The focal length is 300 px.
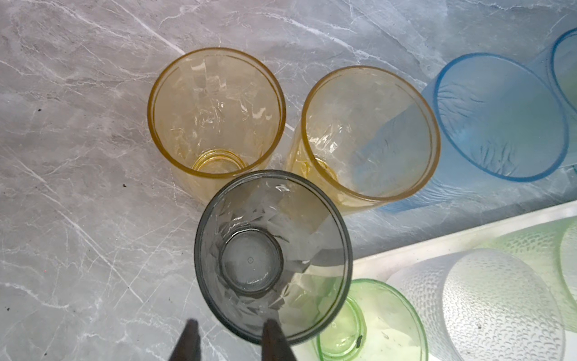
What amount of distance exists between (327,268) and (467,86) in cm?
16.0

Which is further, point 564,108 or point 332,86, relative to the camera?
point 564,108

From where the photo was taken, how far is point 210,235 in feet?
0.547

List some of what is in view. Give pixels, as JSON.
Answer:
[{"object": "smoky grey glass", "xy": [271, 256]}]

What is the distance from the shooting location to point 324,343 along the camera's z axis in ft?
0.931

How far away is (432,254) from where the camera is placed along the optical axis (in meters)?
0.331

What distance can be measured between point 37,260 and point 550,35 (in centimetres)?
64.0

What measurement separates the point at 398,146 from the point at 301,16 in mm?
240

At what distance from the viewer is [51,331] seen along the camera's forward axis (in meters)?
0.240

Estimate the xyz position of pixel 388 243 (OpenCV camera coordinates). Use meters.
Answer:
(0.093, 0.057, 0.328)

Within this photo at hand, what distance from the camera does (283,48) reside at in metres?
0.365

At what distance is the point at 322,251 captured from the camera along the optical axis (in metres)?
0.200

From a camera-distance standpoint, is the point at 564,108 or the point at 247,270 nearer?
the point at 564,108

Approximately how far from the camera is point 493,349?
0.215 meters

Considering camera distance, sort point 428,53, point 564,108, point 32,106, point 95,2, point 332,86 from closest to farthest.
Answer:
point 332,86 < point 564,108 < point 32,106 < point 95,2 < point 428,53

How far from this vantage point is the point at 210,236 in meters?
0.167

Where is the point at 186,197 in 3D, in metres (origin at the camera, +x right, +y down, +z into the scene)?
(-0.104, 0.016, 0.296)

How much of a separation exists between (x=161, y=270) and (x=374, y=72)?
0.771ft
